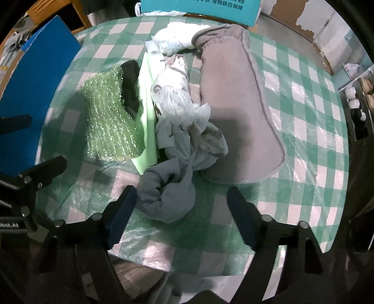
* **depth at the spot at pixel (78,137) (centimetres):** 16.6
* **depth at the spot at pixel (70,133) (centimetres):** 16.5
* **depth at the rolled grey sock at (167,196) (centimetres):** 11.4
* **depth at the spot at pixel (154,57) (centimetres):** 18.5
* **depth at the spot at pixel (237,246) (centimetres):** 13.3
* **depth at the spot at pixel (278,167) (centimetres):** 14.9
